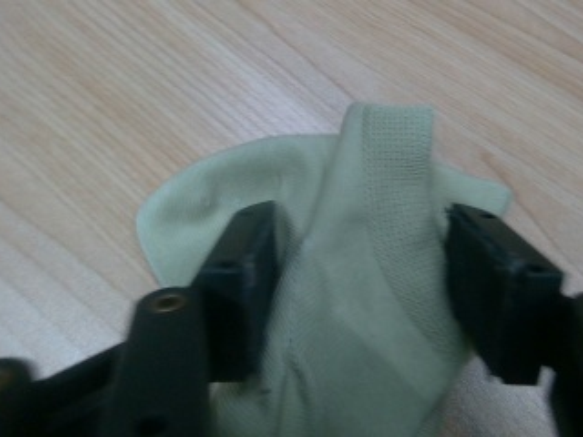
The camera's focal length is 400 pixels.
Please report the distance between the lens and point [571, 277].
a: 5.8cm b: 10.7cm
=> b: 10.7cm
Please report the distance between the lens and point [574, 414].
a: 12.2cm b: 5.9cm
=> b: 5.9cm
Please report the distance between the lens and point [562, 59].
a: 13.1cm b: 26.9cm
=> a: 13.1cm
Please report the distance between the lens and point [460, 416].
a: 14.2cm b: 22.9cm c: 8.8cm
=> c: 8.8cm
